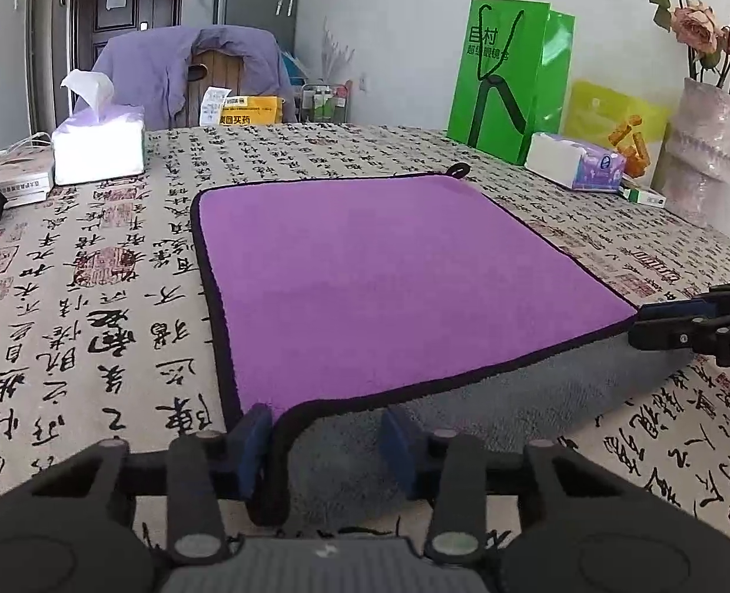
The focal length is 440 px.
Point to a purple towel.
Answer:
(378,282)

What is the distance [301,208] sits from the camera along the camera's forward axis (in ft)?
1.18

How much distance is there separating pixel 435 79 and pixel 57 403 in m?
1.58

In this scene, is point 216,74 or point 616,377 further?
point 216,74

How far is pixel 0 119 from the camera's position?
1.87 m

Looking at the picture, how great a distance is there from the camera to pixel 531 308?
276 mm

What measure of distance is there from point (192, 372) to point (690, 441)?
0.27 m

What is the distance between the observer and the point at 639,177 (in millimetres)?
708

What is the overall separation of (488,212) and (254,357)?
297mm

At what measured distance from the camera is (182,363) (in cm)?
19.6

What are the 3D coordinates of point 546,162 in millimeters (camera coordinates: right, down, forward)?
(273, -200, 597)

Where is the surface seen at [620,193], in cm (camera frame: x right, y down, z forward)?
(42.5, -17.1, 62.7)

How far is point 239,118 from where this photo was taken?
32.08 inches

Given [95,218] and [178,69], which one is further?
[178,69]

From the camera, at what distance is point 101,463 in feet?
0.25

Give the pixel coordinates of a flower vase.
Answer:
(702, 147)

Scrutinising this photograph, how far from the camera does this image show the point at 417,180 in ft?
1.53

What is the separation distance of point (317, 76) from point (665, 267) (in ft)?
8.18

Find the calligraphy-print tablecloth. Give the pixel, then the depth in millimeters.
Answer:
(36,330), 194 millimeters

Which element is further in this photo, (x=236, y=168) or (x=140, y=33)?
(x=140, y=33)

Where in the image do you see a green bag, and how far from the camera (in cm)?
(507,76), 62.3 cm
